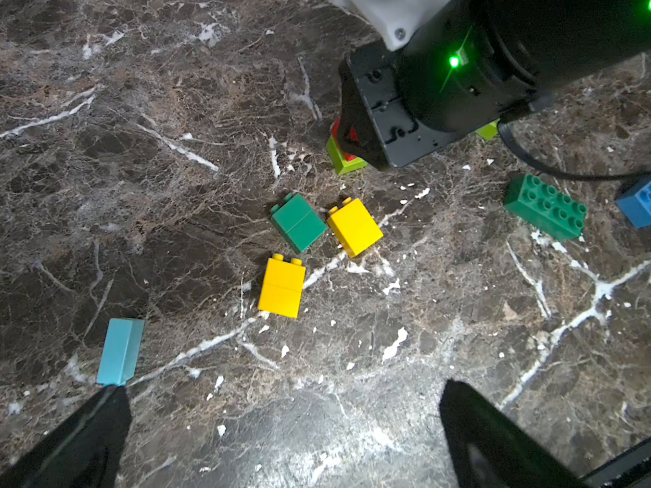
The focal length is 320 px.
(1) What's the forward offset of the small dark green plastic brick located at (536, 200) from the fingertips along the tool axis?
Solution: About 21.5 cm, forward only.
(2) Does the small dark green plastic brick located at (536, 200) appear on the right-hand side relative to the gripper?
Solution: Yes.
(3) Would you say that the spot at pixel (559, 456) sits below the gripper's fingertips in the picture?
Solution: Yes.
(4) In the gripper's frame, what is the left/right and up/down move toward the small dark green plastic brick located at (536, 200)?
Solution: You'd move 24.3 cm right and 4.0 cm down.
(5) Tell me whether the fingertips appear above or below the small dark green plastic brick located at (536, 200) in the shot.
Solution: In the shot, the fingertips are below the small dark green plastic brick located at (536, 200).
